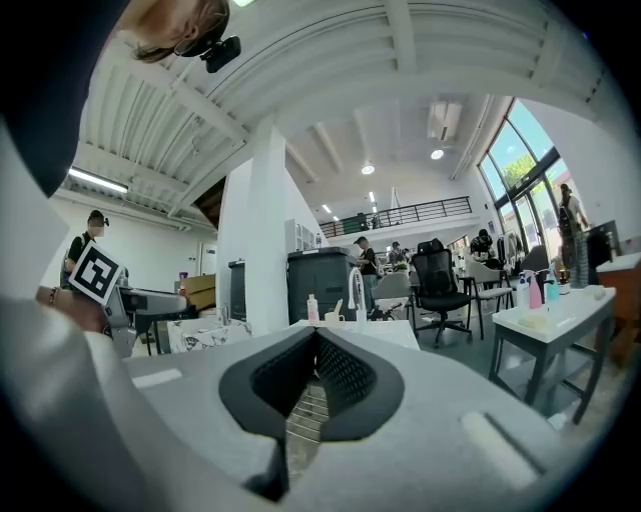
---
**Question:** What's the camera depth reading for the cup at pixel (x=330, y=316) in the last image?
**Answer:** The camera is 0.85 metres from the cup at pixel (x=330, y=316) in the last image.

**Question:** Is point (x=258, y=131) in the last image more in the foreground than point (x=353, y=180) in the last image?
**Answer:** Yes

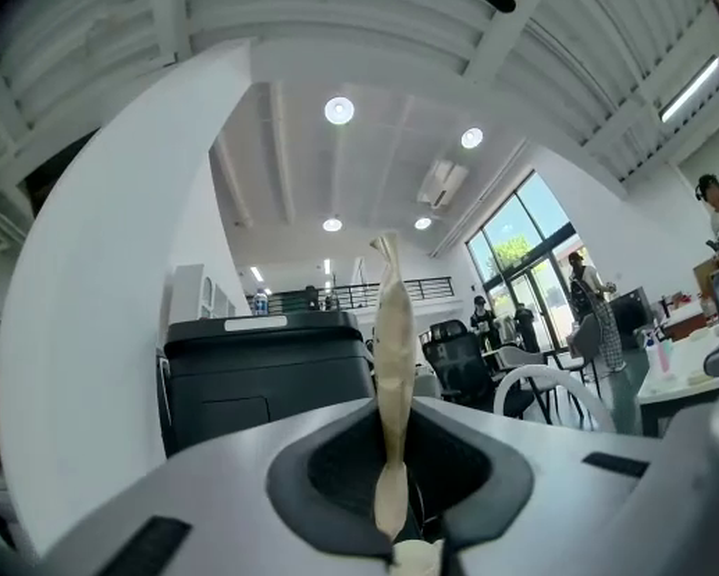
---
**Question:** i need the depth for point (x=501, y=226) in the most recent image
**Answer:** Estimated at 4.99 metres.

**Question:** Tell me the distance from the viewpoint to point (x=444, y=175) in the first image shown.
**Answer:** The camera is 4.78 metres from point (x=444, y=175) in the first image shown.

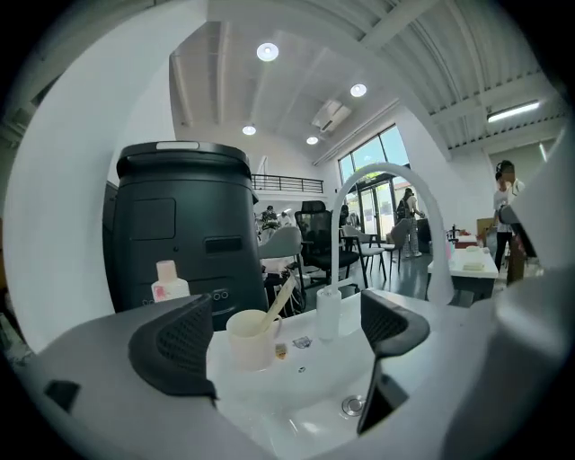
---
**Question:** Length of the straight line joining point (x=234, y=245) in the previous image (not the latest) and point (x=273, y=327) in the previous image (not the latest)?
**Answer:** Approximately 6.34 metres.

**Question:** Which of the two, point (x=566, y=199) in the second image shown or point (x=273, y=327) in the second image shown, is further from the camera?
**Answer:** Point (x=566, y=199) in the second image shown, by depth.

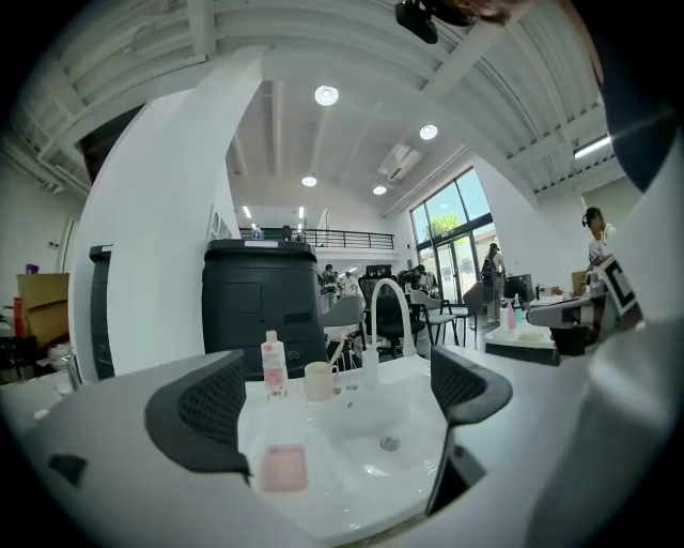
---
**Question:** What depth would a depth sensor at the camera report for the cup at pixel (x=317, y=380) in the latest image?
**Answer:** 0.41 metres or so.

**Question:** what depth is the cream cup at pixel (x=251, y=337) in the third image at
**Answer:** I'd say 0.19 metres.

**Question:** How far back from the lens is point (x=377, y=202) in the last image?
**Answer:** Point (x=377, y=202) in the last image sits about 6.89 metres away.

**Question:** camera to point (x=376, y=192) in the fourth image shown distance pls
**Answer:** Roughly 5.76 metres from the viewpoint.

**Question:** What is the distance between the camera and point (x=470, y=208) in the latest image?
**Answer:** Point (x=470, y=208) in the latest image sits about 4.03 metres away.

